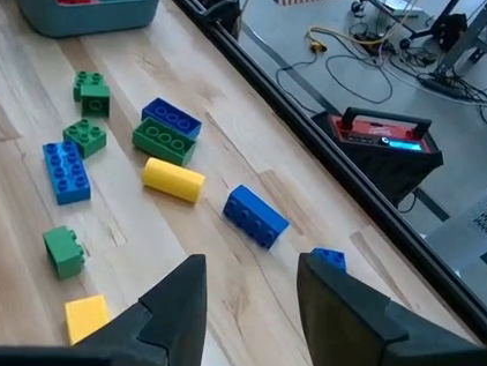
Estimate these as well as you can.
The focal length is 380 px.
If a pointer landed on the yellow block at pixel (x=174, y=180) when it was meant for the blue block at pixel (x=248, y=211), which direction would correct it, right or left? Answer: right
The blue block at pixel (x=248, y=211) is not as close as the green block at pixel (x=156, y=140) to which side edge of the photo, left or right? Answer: left
